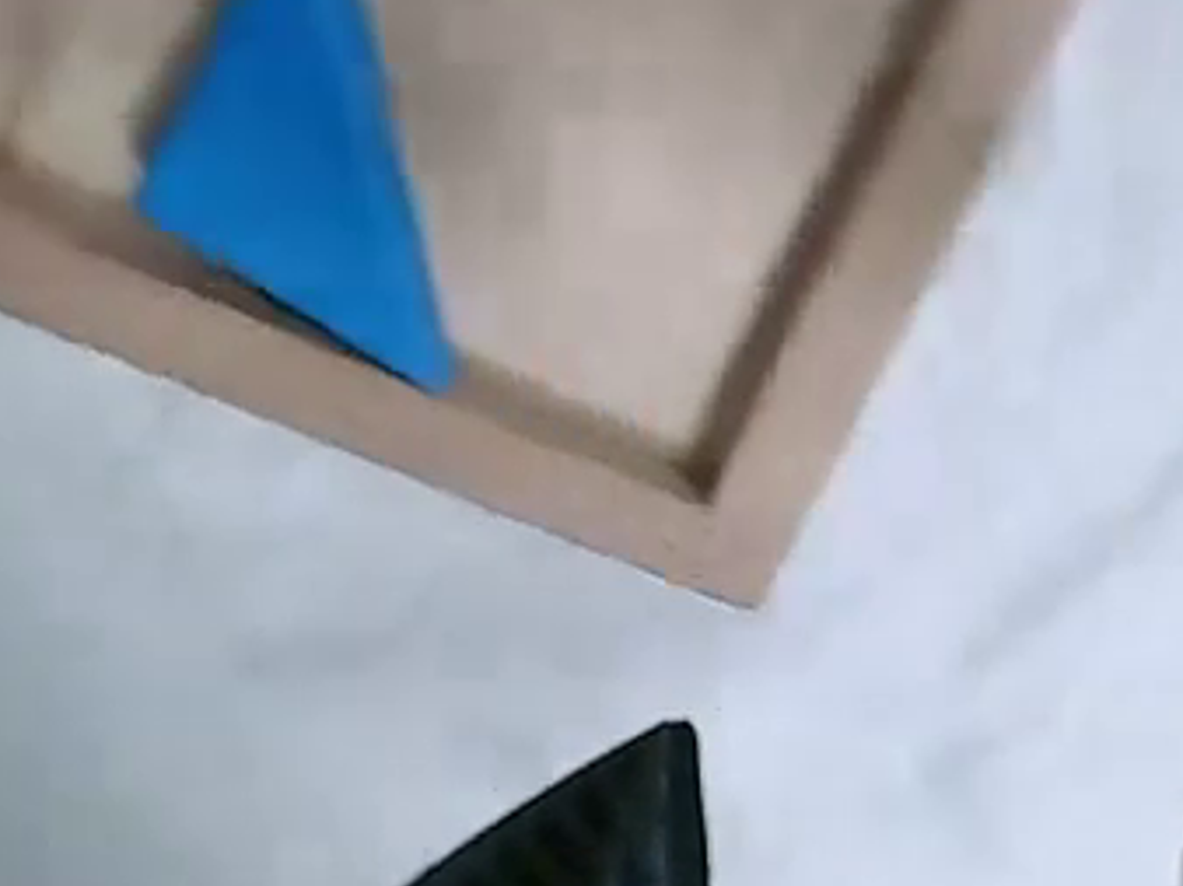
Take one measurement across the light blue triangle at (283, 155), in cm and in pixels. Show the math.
Actual size ≈ 2.6 cm
Endpoints: (133, 192), (398, 128)
Apparent size = √((398 − 133)² + (192 − 128)²) = 273 px
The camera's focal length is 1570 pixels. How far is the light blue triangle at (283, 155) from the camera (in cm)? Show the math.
Depth = focal length × actual size ÷ apparent size = 1570 × 2.6 ÷ 273 = 15.0 cm
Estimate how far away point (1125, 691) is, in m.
0.184
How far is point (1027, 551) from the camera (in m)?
0.176
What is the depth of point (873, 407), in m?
0.168
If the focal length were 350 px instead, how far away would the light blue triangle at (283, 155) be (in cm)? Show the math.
Depth = focal length × actual size ÷ apparent size = 350 × 2.6 ÷ 273 = 3.3 cm
